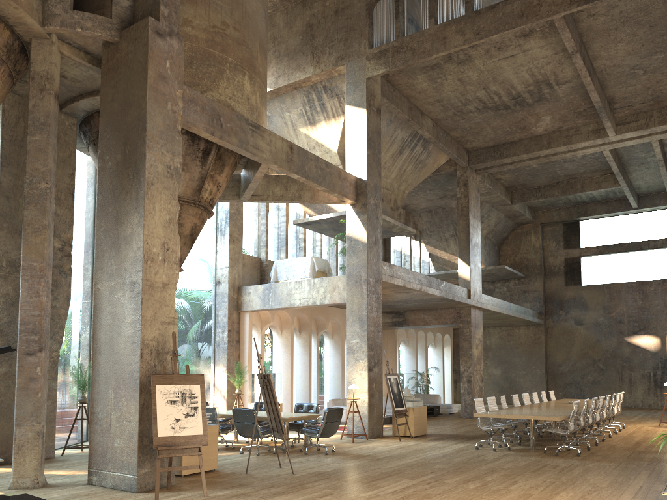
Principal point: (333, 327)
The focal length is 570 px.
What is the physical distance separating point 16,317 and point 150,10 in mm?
5443

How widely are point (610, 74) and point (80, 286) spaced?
4127 cm

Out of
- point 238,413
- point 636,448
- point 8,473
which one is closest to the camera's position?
point 8,473

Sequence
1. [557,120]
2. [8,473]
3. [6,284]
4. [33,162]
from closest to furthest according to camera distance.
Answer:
[33,162], [8,473], [6,284], [557,120]

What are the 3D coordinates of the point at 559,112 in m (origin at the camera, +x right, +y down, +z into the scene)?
(6.80, -6.46, 17.19)

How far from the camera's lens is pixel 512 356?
91.9 ft

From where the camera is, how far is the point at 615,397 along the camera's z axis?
25655 mm

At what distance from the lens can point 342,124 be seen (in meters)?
15.8

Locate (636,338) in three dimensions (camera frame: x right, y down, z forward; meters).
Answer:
(13.40, 0.51, 25.34)

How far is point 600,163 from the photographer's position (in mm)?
21434

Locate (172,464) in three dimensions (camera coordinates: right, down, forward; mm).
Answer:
(-2223, 1892, 7892)

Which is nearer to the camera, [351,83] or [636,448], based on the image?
[636,448]

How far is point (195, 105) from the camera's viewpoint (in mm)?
9728

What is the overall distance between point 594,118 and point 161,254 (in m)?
15.2

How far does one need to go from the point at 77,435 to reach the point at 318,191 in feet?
100

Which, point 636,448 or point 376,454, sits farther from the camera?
point 636,448

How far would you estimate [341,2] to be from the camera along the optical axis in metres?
14.7

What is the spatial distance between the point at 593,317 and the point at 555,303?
1846 mm

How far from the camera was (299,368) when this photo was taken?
18964 millimetres

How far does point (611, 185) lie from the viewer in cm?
2255

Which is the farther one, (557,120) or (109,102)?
(557,120)

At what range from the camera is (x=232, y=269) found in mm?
16445

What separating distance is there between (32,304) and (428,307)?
568 inches
